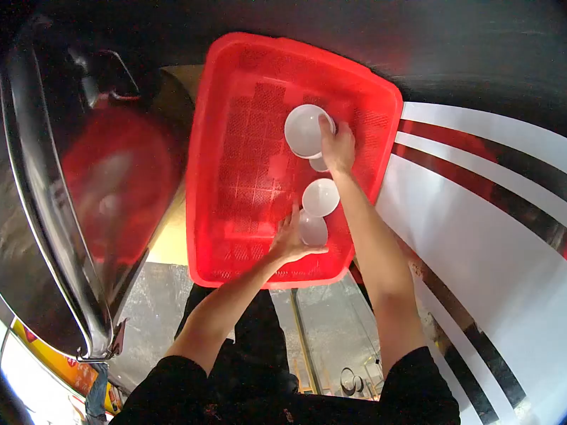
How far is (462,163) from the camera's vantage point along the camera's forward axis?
0.26 meters

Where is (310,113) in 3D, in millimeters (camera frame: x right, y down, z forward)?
(62, -235, 477)

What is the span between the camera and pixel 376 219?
0.34 metres

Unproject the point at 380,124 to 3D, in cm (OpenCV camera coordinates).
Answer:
(22.1, -20.7, 44.1)

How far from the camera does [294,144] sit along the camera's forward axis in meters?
0.51

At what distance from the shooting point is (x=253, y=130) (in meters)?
0.51

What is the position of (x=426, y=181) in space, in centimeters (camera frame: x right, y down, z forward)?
(26.9, -5.9, 34.4)

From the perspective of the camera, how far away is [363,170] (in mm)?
492

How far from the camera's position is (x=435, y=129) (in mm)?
321

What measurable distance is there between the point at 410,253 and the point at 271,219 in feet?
1.27

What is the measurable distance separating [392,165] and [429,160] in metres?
0.11

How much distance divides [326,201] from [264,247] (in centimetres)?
22.5

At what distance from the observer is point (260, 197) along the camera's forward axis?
59.4cm

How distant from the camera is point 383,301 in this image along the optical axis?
286 mm

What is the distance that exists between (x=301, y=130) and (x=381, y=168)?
0.21m

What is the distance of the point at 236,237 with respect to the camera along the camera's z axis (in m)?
0.61
